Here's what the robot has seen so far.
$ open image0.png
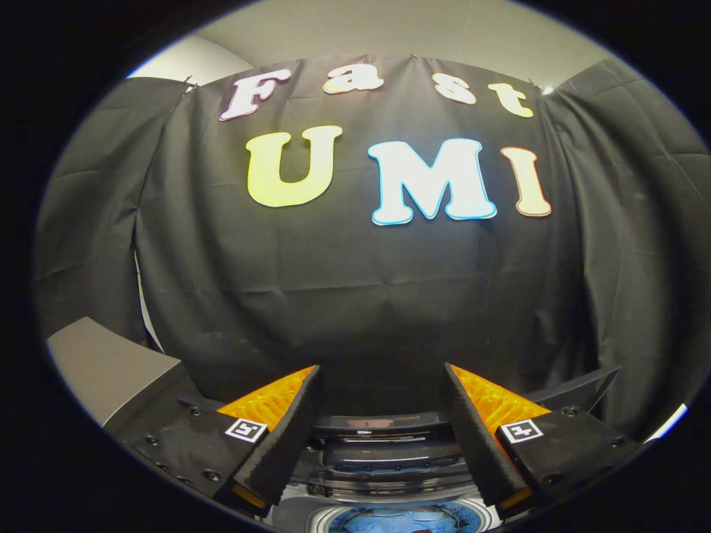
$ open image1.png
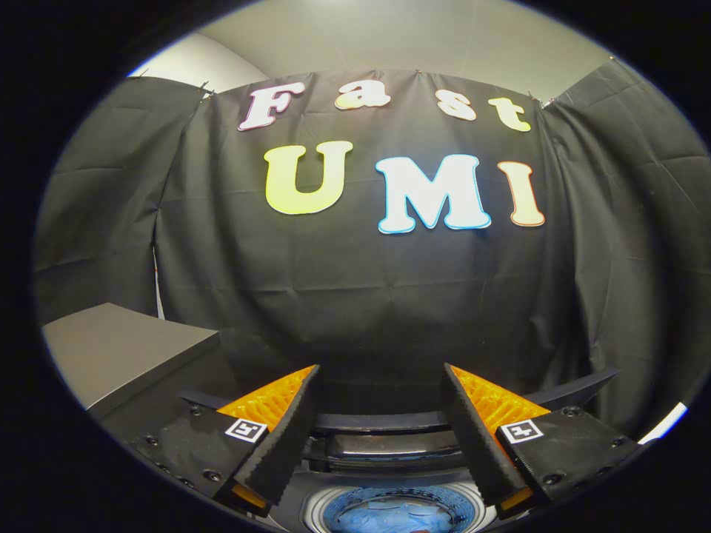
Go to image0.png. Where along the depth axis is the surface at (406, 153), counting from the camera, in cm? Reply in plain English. The scene depth at the surface at (406, 153) is 64.4 cm.
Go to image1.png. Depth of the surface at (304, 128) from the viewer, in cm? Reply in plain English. The camera sees the surface at (304, 128) at a depth of 81.7 cm.
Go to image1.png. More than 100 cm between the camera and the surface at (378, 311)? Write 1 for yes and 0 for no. 0
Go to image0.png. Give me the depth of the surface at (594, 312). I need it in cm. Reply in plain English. The surface at (594, 312) appears at a camera distance of 44.1 cm.
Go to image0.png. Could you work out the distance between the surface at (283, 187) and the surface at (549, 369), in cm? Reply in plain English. Going straight from the surface at (283, 187) to the surface at (549, 369) covers 123.2 cm.
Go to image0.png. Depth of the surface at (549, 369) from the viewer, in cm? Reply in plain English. Seen from the camera, the surface at (549, 369) lies at a depth of 64.1 cm.
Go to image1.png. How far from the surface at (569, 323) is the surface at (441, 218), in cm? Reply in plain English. Measured in 3D, the distance from the surface at (441, 218) to the surface at (569, 323) is 64.8 cm.
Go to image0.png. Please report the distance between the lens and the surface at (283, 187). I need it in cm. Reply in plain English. The scene depth at the surface at (283, 187) is 69.5 cm.
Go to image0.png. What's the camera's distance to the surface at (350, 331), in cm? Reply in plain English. The camera is separated from the surface at (350, 331) by 67.2 cm.
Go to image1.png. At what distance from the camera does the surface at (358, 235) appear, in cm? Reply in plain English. Measured from the camera, the surface at (358, 235) is 75.3 cm away.
